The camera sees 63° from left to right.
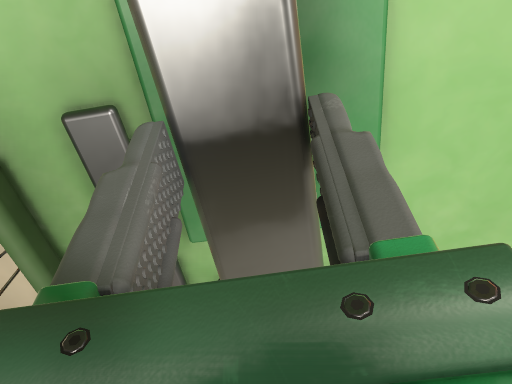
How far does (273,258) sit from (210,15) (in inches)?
4.13

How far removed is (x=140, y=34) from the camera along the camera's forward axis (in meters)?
0.128

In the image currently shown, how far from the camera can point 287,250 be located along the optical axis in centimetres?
18.2

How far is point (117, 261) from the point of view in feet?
0.303

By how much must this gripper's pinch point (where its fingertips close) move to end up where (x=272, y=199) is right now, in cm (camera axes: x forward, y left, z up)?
(1.3, -1.2, -2.1)

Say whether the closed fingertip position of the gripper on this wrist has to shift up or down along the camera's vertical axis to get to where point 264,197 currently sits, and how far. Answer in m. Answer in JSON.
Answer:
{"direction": "down", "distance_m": 0.020}

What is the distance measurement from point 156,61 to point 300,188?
0.229 ft

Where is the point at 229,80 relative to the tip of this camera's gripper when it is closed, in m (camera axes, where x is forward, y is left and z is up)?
(-0.017, 0.003, 0.018)

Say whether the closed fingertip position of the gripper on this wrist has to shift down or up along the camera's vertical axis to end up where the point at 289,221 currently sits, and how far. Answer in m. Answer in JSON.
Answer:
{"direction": "down", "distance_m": 0.030}

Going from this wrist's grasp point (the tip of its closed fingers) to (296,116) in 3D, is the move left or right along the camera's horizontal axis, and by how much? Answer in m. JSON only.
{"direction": "right", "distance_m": 0.019}

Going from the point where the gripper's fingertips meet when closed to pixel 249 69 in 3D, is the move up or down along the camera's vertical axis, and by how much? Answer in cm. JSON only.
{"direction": "up", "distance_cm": 2.1}

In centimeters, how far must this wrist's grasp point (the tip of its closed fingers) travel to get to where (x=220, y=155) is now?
0.9

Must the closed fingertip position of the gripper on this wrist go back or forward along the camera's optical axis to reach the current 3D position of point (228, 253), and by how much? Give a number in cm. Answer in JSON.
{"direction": "forward", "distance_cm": 3.1}

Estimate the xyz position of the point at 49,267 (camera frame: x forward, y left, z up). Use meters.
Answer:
(0.348, 0.172, -0.063)

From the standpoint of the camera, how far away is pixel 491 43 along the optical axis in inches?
10.60

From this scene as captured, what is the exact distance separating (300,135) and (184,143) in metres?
0.042

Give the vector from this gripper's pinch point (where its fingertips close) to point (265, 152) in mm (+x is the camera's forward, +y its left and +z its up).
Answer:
(-1, -9, -4)

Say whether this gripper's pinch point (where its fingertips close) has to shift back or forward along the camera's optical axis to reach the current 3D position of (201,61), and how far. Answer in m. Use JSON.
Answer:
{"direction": "back", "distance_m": 0.021}

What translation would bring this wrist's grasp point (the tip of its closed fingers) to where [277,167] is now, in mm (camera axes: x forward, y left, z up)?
(3, -13, -9)

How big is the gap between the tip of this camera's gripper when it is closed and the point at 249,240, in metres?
0.047
